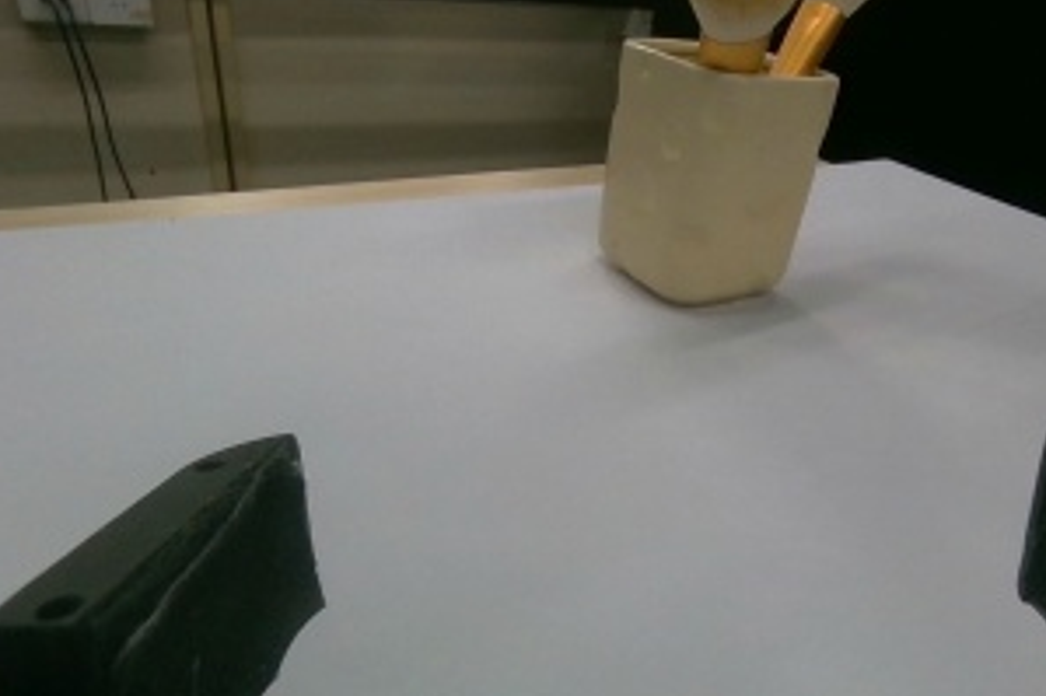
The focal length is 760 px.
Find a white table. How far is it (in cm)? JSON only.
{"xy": [519, 452], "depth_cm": 25.9}
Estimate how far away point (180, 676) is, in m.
0.066
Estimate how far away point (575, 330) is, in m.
0.339
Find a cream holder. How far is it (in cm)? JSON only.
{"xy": [715, 173], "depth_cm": 33.0}
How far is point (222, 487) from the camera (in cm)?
7.7
